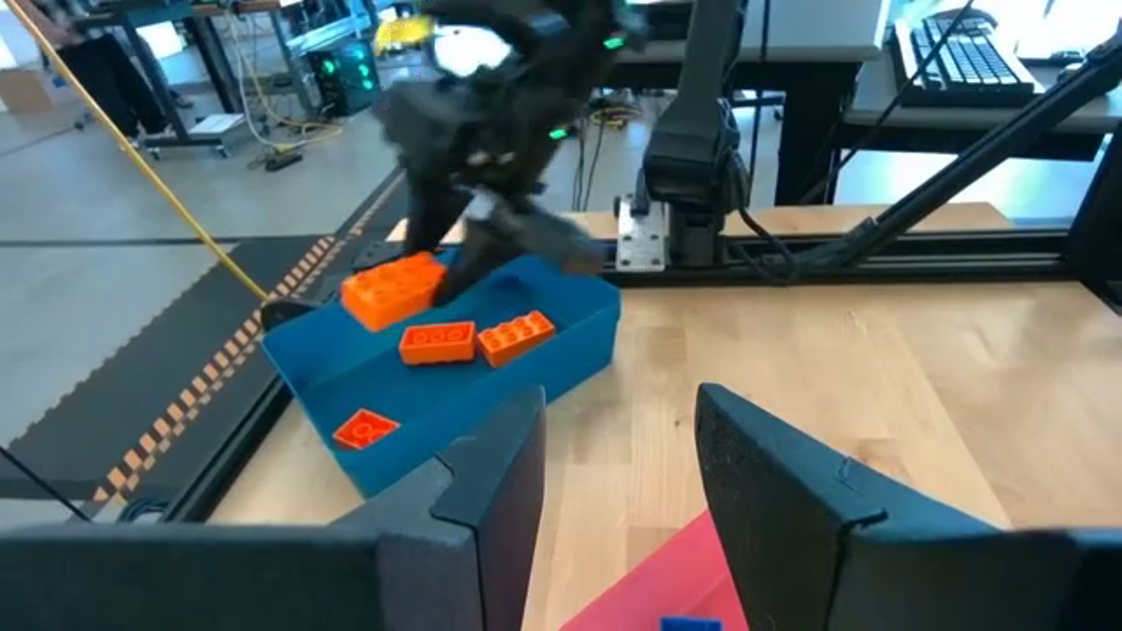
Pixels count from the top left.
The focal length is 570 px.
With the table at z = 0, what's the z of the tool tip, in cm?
about 24.8 centimeters

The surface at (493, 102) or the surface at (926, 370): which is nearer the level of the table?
the surface at (926, 370)

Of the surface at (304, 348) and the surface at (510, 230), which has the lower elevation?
the surface at (304, 348)

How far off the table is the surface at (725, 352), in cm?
about 0.0 centimeters

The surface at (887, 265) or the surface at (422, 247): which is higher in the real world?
the surface at (422, 247)

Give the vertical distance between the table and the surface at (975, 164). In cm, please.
about 11.9 centimeters

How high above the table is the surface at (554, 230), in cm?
about 18.4 centimeters

